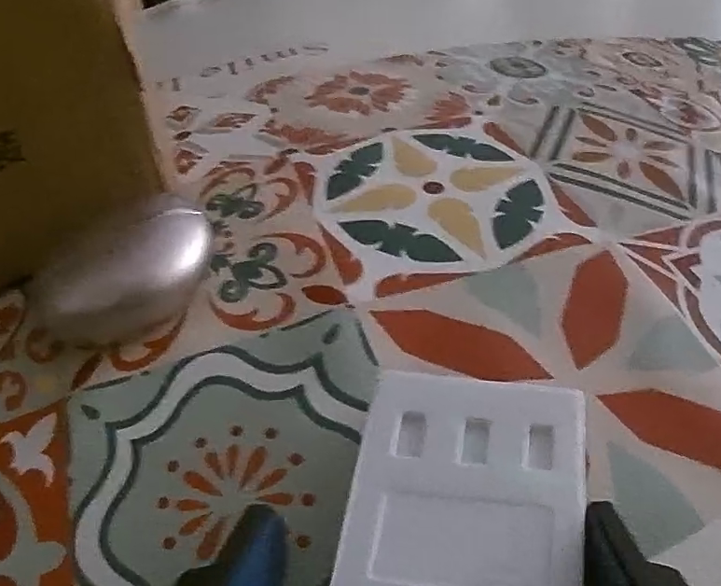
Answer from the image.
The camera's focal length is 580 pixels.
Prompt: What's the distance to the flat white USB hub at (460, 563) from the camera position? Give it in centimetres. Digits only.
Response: 9.7

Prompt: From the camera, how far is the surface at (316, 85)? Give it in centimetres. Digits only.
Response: 29.4

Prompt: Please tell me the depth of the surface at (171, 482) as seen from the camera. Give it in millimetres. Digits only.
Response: 134

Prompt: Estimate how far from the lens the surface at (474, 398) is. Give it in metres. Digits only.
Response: 0.122

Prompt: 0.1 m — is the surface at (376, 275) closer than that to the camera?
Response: No.

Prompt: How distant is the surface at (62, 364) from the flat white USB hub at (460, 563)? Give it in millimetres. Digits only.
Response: 138

